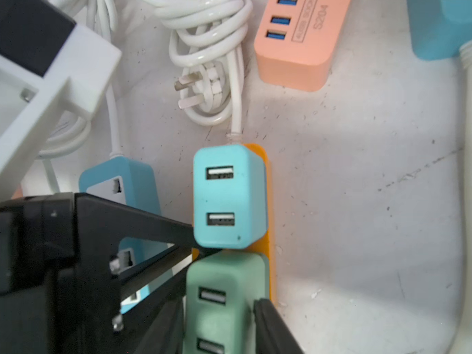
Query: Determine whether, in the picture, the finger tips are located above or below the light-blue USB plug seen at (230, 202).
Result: Below.
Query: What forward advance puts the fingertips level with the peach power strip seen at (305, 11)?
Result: 10.9 cm.
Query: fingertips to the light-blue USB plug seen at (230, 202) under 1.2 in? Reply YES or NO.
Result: NO.
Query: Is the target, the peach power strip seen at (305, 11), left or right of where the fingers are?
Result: Right.
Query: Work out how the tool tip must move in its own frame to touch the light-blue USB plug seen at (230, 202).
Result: Right 0.5 cm / up 3.8 cm / forward 2.0 cm.
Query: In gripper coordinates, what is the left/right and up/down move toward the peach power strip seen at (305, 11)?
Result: Right 5.4 cm / up 11.2 cm.
